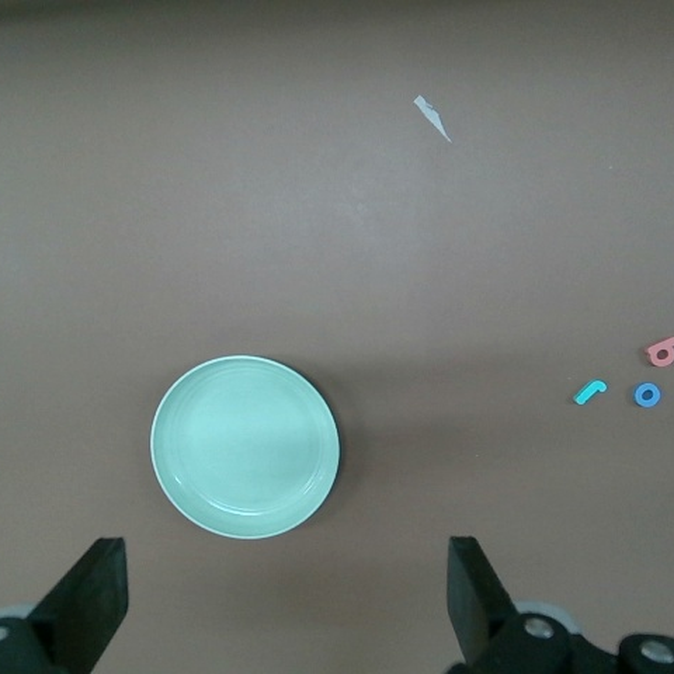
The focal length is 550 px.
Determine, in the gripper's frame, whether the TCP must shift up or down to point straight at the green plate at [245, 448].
It's down in the gripper's frame.
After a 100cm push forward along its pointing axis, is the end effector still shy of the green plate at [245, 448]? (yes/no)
No
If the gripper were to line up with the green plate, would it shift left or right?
Looks like left.
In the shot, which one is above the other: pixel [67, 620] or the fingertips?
The fingertips appear above pixel [67, 620] in the shot.
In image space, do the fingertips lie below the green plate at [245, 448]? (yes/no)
Yes.
